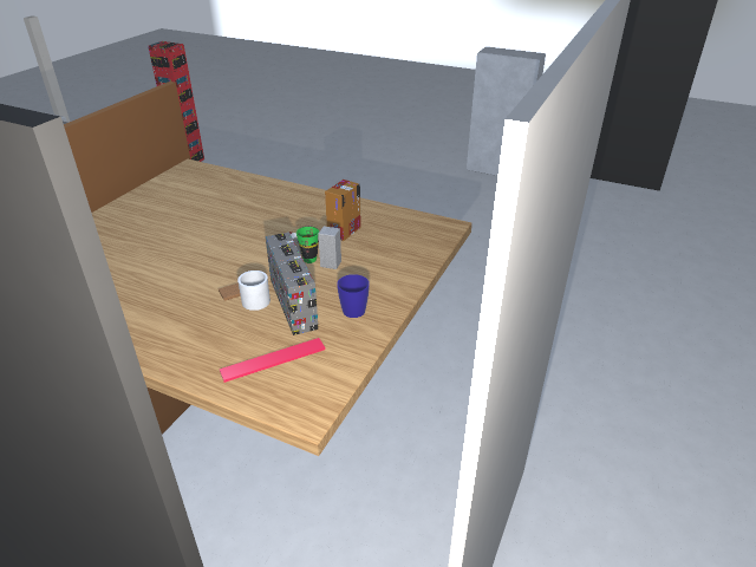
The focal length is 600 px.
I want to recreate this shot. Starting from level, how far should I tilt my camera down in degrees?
36
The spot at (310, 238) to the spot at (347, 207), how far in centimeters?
13.8
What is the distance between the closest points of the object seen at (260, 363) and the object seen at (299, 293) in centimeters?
2.9
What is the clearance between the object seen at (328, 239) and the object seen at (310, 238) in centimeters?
0.8
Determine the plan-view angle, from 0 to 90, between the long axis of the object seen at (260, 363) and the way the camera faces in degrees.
63
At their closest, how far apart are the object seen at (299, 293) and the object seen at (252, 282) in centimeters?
1.5
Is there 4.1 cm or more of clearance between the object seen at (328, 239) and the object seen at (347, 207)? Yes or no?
yes
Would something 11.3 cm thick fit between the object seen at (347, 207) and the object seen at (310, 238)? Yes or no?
no
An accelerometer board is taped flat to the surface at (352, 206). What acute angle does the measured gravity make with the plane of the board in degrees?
0
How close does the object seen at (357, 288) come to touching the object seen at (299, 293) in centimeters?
5.0
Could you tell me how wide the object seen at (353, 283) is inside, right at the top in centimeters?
5.5
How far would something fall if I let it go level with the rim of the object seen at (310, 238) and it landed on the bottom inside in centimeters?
6.6
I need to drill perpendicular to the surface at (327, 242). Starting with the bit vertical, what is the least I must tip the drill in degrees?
90
